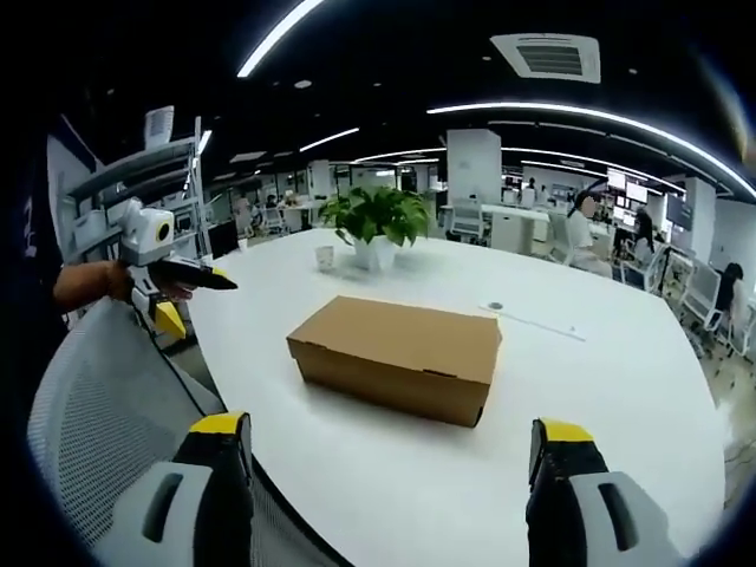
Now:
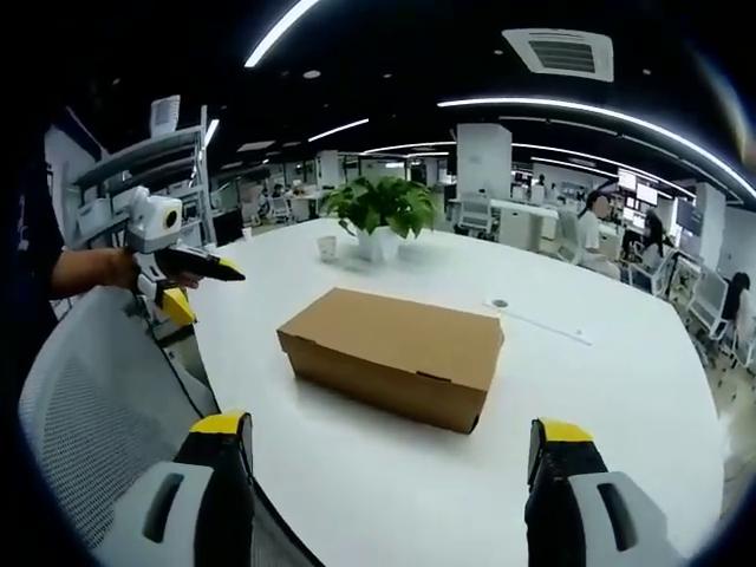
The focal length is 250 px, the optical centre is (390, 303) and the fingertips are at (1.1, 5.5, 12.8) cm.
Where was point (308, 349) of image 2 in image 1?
[318, 354]
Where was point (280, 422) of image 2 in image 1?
[292, 425]
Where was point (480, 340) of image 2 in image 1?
[479, 340]
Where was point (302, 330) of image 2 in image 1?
[311, 336]
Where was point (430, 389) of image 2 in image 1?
[436, 386]
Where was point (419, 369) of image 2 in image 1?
[426, 367]
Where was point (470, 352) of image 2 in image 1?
[471, 351]
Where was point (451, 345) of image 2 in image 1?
[454, 345]
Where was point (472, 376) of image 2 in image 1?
[475, 371]
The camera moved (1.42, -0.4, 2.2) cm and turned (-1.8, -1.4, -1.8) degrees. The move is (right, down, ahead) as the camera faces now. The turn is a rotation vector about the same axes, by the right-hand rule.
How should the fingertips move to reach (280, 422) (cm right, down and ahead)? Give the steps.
Match in image 1: (292, 425)
Lens distortion: too large to triangulate
Depth by eye ≈ 29.6 cm
Right of the camera ≈ -15.4 cm
Down from the camera ≈ 16.7 cm
Offset = (right, down, depth) − fingertips = (-15.4, 16.7, 29.6) − (1.1, 5.5, 12.8) = (-16.5, 11.2, 16.8) cm
Between the fingers? no
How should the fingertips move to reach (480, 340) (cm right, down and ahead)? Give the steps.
Match in image 1: (479, 340)
Lens distortion: small
With the camera's turn undone = (479, 340) rotated by (1.8, 1.4, 1.8) degrees = (484, 335)
Parallax in y = 335 − 340 = -5 px, too small to triangulate
Depth by eye ≈ 30.7 cm
Right of the camera ≈ 11.6 cm
Down from the camera ≈ 4.9 cm
Offset = (right, down, depth) − fingertips = (11.6, 4.9, 30.7) − (1.1, 5.5, 12.8) = (10.5, -0.6, 17.9) cm
Between the fingers? no
